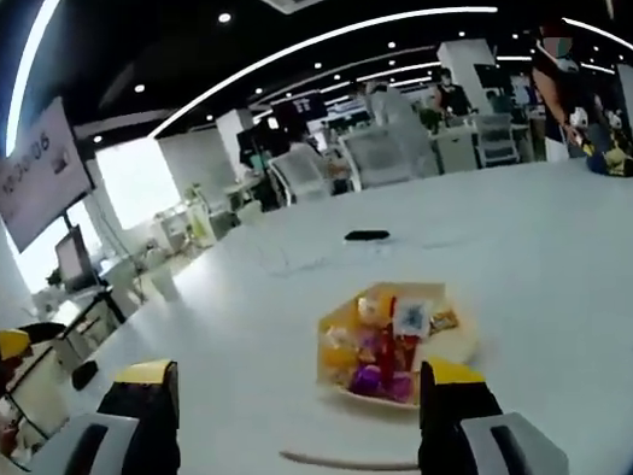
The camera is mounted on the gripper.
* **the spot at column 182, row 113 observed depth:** 420.1 centimeters
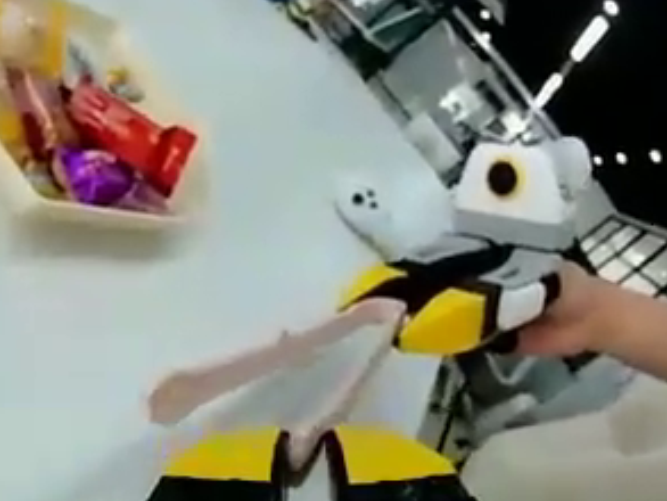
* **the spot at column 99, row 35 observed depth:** 31.0 centimeters
